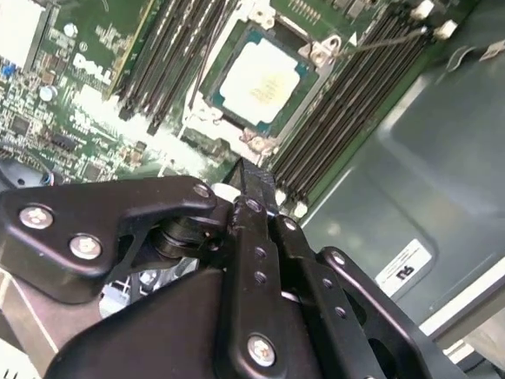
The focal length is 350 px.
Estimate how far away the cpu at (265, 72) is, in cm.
22.9
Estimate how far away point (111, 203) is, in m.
0.089
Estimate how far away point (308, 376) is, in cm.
7.3
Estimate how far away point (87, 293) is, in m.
0.070
